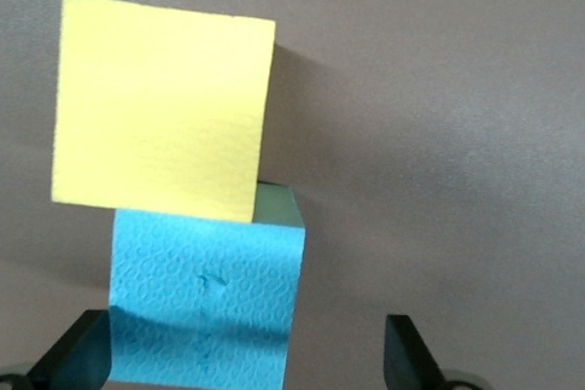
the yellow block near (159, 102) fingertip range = 8.8 cm
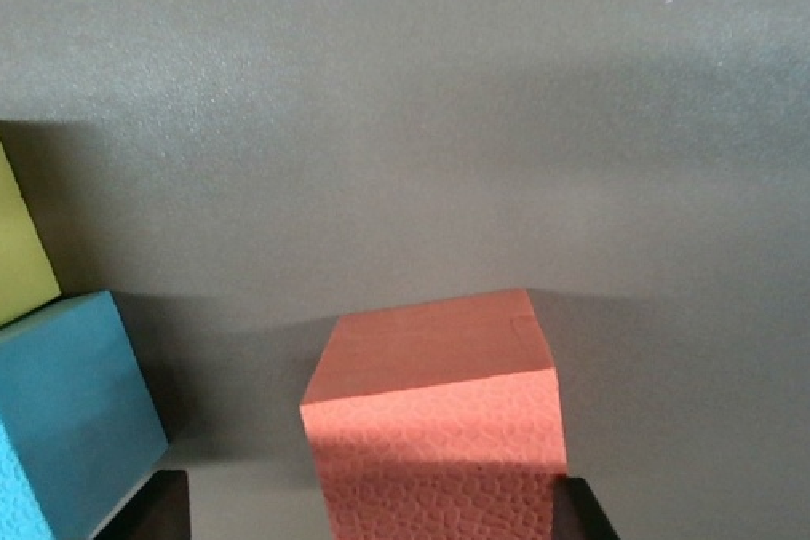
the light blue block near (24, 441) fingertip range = 9.0 cm
